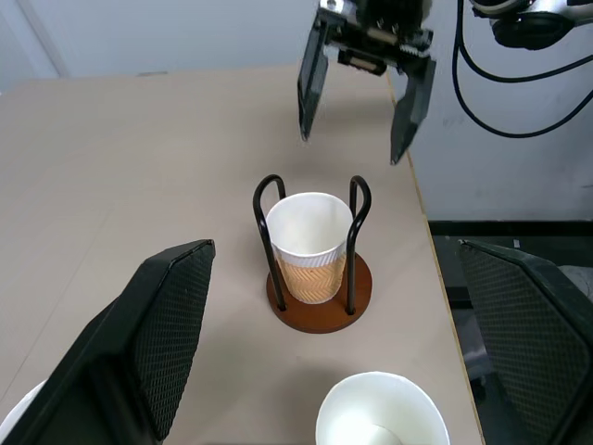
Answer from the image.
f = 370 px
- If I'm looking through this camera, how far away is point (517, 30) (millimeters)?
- 295 mm
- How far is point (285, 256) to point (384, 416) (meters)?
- 0.136 m
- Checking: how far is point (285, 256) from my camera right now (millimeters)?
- 287 mm
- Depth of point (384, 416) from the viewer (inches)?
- 10.2 in
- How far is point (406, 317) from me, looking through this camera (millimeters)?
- 334 mm
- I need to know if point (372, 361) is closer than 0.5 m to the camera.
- yep
